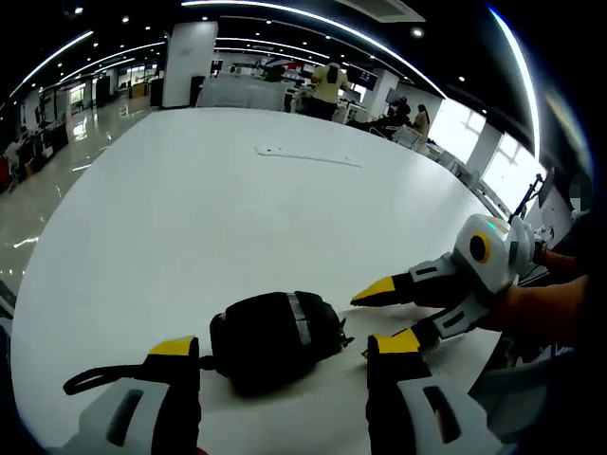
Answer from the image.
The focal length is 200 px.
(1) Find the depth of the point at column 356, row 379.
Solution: 15.2 cm.
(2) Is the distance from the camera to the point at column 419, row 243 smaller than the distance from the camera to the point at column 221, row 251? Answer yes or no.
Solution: No.
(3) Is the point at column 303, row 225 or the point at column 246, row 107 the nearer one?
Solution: The point at column 303, row 225.
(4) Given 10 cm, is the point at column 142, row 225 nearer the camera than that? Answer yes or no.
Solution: No.
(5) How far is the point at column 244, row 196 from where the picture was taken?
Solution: 30.1 cm.
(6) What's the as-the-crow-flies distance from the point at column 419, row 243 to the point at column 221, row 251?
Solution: 34.9 cm.
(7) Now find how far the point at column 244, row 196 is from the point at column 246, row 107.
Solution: 86.7 cm.
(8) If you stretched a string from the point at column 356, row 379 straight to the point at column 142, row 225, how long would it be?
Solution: 31.0 cm.
